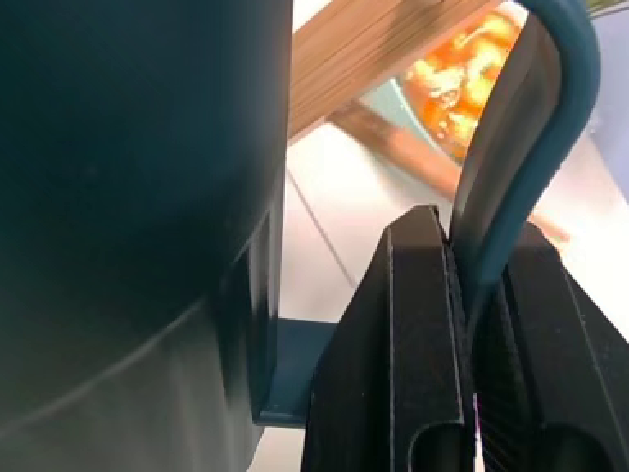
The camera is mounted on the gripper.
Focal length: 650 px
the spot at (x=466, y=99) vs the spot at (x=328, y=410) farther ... spot at (x=466, y=99)
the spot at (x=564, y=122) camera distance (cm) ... 6
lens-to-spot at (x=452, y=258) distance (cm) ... 8
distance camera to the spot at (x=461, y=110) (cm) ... 37
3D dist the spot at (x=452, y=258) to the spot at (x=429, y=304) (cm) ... 1
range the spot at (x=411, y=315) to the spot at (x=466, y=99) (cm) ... 33
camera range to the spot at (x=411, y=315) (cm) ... 7
